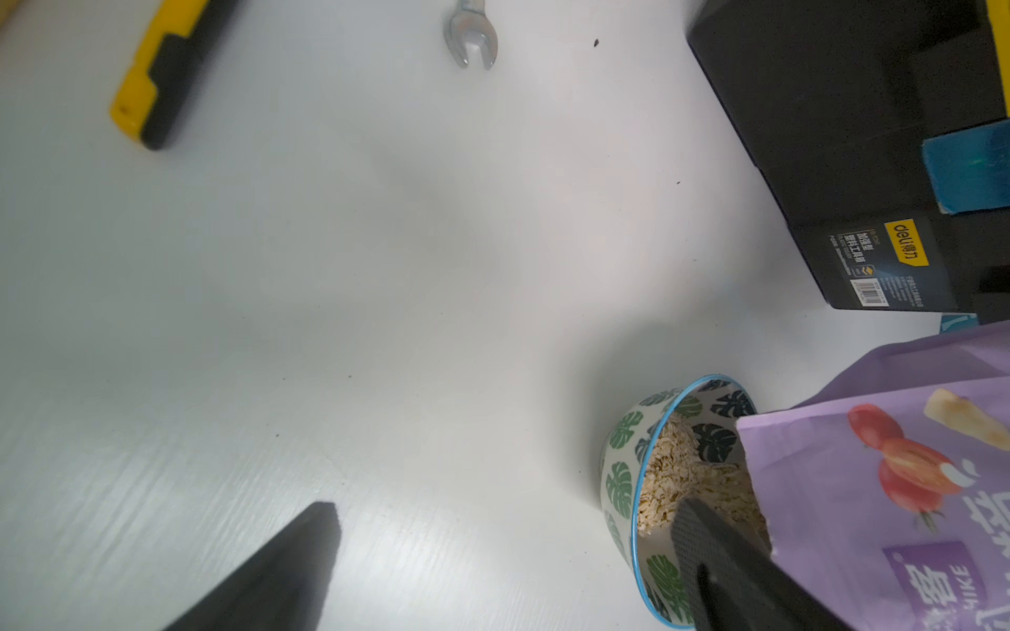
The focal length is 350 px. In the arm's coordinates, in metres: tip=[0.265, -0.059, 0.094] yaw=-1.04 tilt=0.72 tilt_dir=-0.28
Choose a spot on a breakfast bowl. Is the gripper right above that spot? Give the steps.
Breakfast bowl: pixel (621, 480)
Where the gripper would land: (411, 431)
Gap right in the image ≈ 0.095 m
Gap up in the image ≈ -0.029 m
Image right, in the arm's axes = (cos(yaw), sin(yaw)) = (cos(-1.04), sin(-1.04)) = (0.506, -0.862)
Image up, in the arm's axes = (-sin(yaw), cos(yaw)) = (0.862, 0.506)
Move = gap right * image right + gap up * image up = 0.095 * (0.506, -0.862) + (-0.029) * (0.862, 0.506) = (0.023, -0.097) m
Target = tip + move = (0.265, -0.059) + (0.023, -0.097) = (0.288, -0.156) m
Length of the move = sqrt(0.023^2 + (-0.097)^2) = 0.100 m
Lined up (within 0.02 m)? 0.100 >= 0.02, so no
